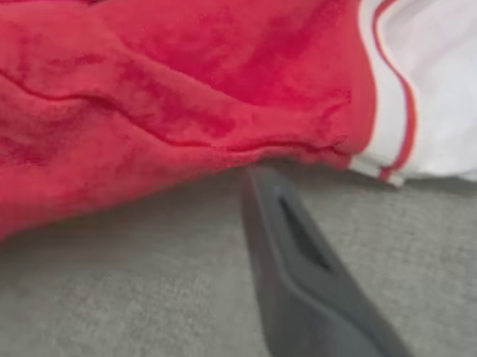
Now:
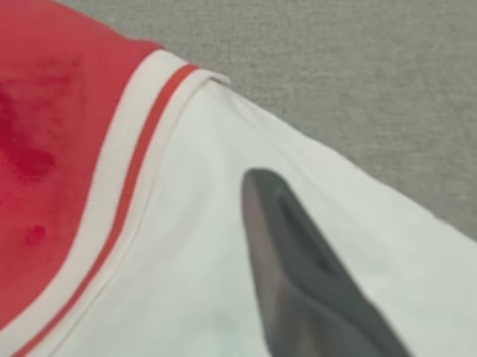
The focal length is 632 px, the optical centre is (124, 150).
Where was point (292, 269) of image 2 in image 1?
on the gripper
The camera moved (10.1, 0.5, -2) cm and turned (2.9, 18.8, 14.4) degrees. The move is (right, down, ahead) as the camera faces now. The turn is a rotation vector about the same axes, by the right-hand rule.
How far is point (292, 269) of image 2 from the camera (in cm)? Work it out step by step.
Match in image 1: it moves with the camera, so can't triangulate
Depth by eye ≈ 8.6 cm
